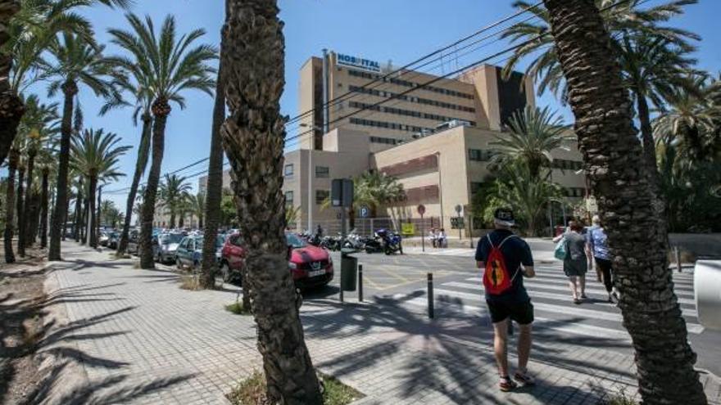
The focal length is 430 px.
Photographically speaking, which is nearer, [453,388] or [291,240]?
[453,388]

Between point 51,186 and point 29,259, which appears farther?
point 51,186

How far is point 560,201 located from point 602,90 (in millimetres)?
32643

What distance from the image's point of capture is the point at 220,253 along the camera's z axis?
562 inches

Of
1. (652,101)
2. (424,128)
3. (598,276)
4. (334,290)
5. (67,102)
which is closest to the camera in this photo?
(598,276)

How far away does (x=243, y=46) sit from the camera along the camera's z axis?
3.82m

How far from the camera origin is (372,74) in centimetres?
7062

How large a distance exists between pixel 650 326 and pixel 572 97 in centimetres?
180

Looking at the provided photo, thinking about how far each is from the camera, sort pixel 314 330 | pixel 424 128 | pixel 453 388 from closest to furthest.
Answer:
pixel 453 388 < pixel 314 330 < pixel 424 128

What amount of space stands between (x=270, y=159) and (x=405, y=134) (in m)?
67.3

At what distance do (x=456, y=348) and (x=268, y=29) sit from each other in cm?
450

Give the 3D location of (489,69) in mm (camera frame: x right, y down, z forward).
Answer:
(22412, -23195, 74875)

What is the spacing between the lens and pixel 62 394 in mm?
4617

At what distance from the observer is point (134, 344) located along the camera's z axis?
21.0ft

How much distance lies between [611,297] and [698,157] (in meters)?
22.0

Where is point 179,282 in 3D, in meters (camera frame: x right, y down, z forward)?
(-5.57, 2.48, 13.29)

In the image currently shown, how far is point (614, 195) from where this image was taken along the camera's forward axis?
3158 mm

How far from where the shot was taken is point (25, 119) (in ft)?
70.3

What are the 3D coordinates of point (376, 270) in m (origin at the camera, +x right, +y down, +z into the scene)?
(0.60, 2.54, 16.09)

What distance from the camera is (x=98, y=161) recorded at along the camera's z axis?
3531 centimetres

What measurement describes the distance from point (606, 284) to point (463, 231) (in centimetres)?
2924

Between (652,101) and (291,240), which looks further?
(652,101)

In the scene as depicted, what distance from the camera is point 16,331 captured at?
8234 millimetres
